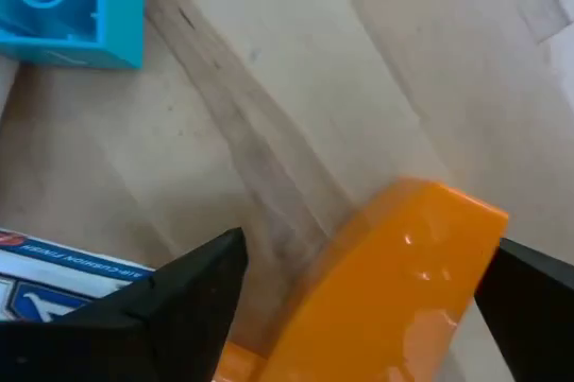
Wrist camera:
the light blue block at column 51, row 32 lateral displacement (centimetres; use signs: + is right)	-8.3
